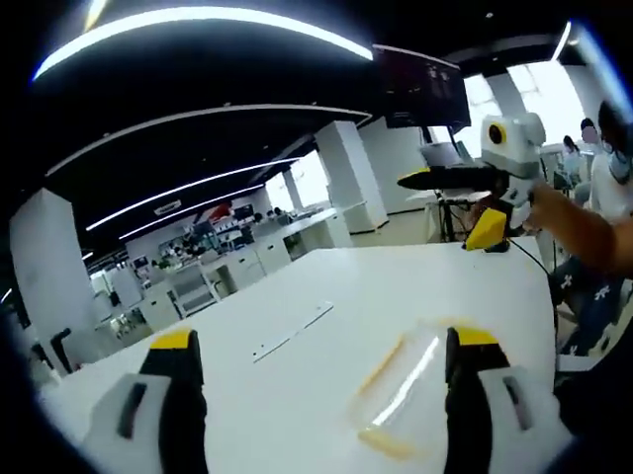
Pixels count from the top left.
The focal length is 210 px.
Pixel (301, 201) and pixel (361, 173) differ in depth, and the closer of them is pixel (361, 173).
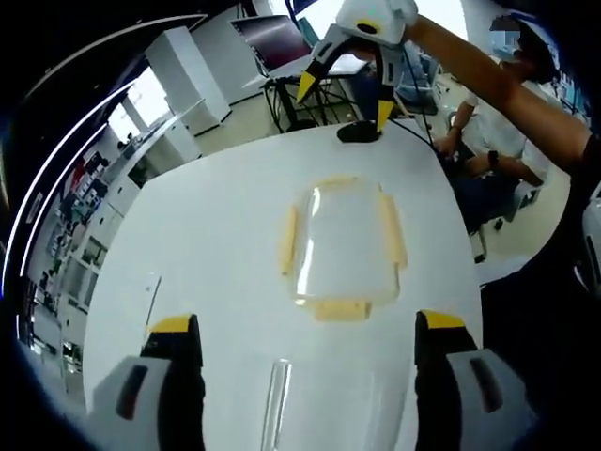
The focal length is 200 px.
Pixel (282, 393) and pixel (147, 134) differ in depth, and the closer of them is pixel (282, 393).
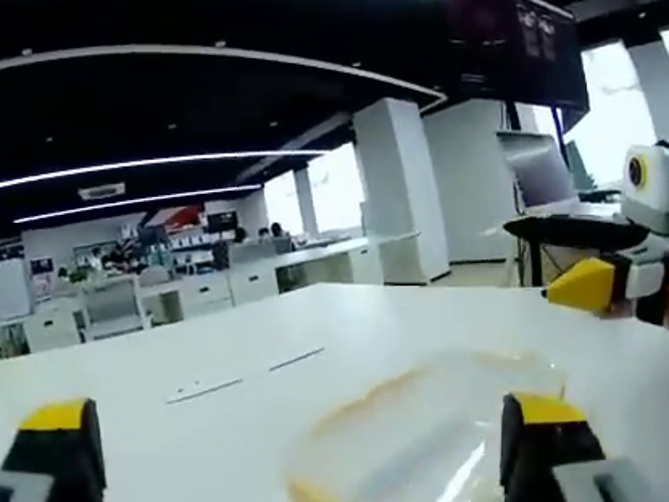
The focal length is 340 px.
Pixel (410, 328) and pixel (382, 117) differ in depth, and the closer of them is pixel (410, 328).
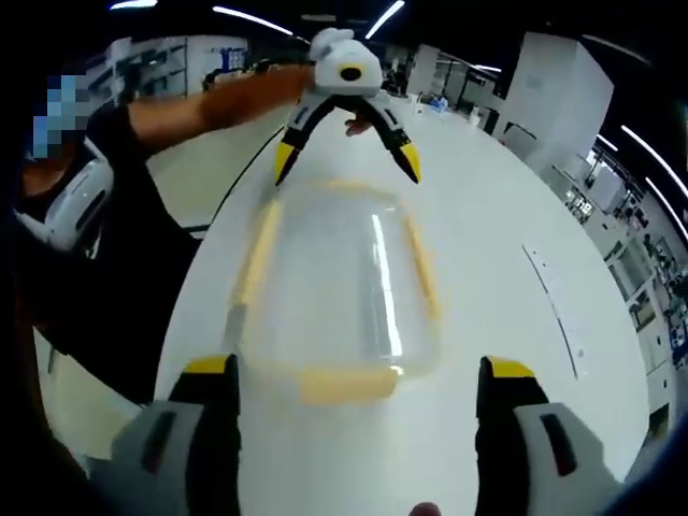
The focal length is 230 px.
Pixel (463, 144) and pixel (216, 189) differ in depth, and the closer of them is pixel (463, 144).
